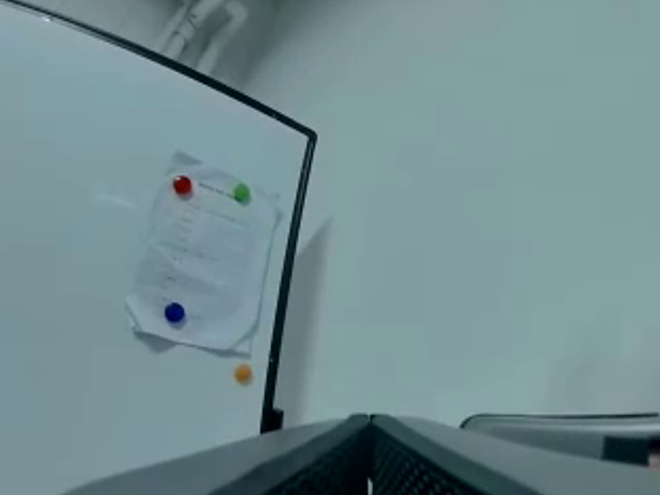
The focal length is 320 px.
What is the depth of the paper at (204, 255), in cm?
52.0
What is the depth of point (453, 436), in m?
0.091
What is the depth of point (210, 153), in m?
0.509
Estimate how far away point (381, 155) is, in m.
0.794
